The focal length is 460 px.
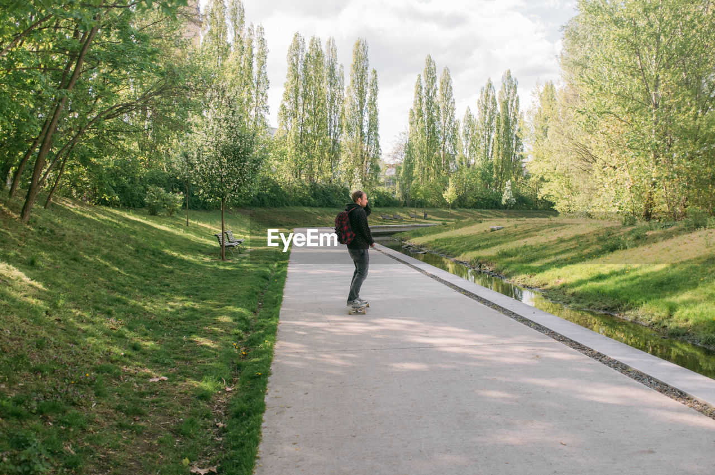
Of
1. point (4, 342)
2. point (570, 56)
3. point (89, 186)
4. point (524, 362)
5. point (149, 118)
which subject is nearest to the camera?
point (4, 342)

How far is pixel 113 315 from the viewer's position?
688cm

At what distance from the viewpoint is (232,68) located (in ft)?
123

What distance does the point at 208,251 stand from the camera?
16.2 m

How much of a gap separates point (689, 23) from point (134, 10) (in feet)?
55.0

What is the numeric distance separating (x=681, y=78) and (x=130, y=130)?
17541mm

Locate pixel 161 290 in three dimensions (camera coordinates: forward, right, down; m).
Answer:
(9.36, -3.96, 1.07)

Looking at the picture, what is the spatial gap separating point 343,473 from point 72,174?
14.5m

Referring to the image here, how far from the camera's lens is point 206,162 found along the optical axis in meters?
14.3

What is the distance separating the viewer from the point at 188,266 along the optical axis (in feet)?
41.3

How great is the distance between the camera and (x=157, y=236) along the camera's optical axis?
608 inches

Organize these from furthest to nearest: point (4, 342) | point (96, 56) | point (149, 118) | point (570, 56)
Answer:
point (570, 56) > point (149, 118) > point (96, 56) > point (4, 342)

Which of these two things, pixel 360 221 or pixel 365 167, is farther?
pixel 365 167

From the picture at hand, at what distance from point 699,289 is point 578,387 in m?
5.64

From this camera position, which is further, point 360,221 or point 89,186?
point 89,186

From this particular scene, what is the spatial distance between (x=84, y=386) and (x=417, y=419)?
10.4 feet

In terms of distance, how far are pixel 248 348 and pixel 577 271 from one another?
9.26m

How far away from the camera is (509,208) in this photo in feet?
200

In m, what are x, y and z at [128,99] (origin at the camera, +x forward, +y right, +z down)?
(13.54, -6.69, -4.03)

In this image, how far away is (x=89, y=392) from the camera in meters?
4.35

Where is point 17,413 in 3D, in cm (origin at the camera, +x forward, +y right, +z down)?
(362, -266, 138)

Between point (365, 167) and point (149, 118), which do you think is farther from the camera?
point (365, 167)

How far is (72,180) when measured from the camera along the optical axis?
14617 millimetres
